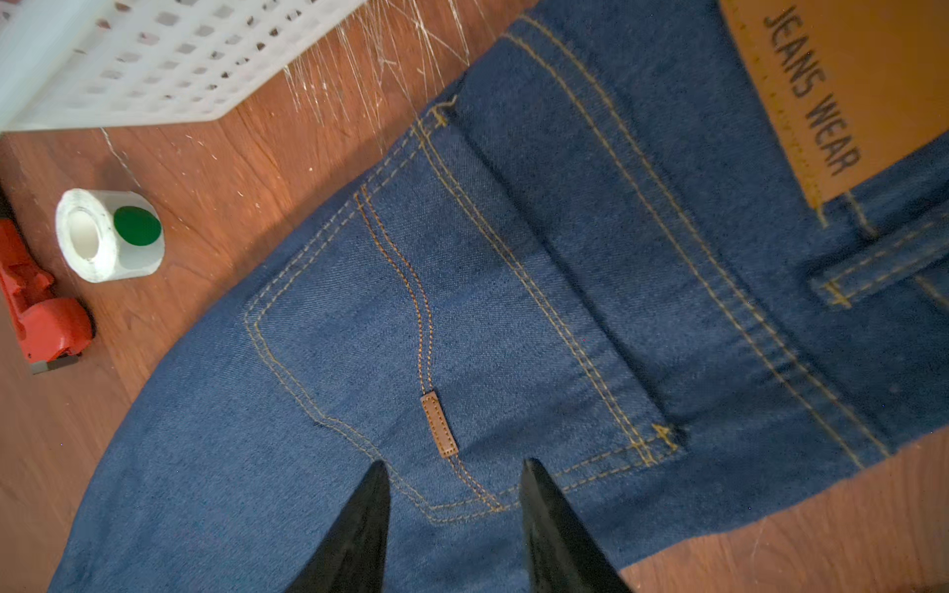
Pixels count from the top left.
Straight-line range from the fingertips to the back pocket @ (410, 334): 7.3 cm.
